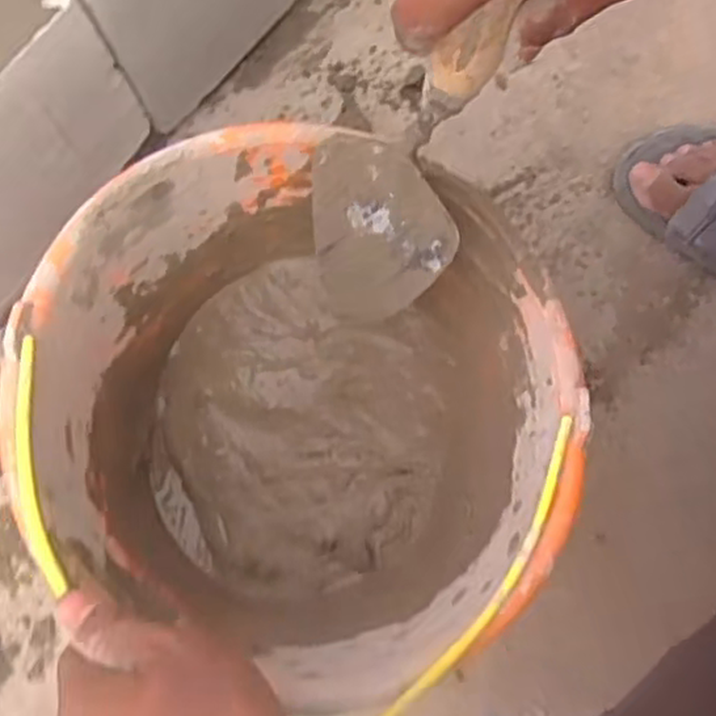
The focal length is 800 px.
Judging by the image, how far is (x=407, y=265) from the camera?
43.3cm

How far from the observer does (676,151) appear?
0.66 meters

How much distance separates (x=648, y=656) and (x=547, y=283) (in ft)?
1.08

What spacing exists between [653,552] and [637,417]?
0.337 feet

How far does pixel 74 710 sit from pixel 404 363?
12.40 inches

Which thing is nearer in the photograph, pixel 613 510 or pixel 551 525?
pixel 551 525

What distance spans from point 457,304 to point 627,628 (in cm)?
29.1

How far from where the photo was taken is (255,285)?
1.841ft

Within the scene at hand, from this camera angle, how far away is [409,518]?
1.894ft

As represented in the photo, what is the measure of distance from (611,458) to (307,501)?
9.55 inches

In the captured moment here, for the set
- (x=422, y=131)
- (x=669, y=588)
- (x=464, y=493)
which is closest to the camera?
(x=422, y=131)

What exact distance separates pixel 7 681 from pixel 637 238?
1.943ft

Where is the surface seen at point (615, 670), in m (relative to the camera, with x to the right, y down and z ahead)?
(0.188, 0.227, 0.606)

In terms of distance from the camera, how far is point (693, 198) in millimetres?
614

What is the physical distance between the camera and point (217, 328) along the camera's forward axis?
57.6 cm

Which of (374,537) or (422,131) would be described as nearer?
(422,131)

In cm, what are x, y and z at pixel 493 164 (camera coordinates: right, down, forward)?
(11.7, -16.7, 68.1)

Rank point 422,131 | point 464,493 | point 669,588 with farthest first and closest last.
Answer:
point 669,588, point 464,493, point 422,131

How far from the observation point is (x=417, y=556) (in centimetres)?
57.5

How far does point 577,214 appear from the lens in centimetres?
66.6

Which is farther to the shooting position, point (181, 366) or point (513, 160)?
point (513, 160)

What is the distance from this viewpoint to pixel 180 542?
57.5 centimetres

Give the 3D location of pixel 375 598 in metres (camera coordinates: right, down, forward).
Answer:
(0.012, 0.164, 0.564)
